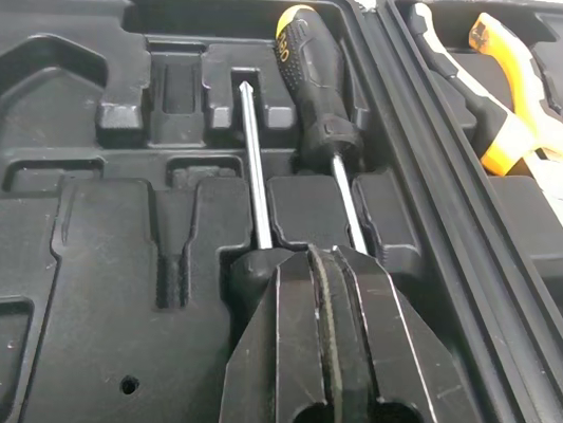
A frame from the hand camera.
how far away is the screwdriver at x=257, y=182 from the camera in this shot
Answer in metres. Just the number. 0.128
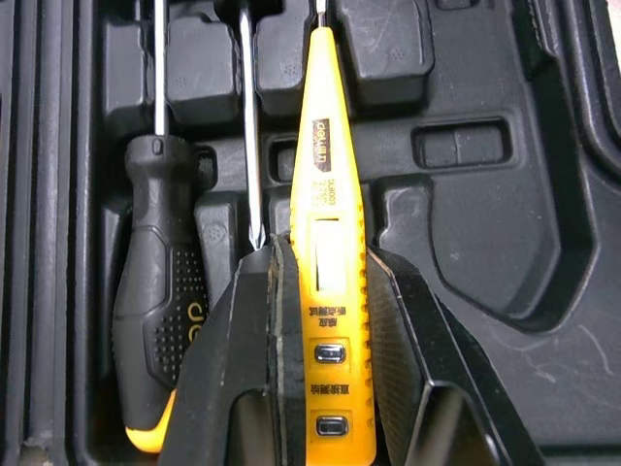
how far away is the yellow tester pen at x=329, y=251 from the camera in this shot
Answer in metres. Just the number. 0.091
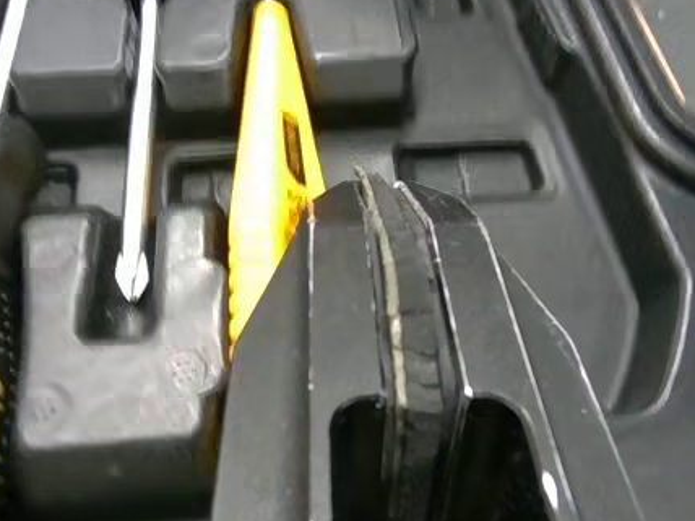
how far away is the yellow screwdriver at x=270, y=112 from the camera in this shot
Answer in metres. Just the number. 0.106
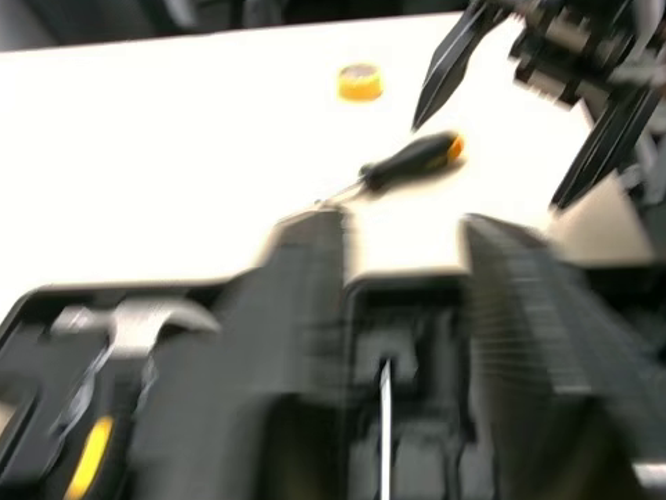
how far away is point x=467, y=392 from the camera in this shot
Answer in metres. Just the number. 0.240
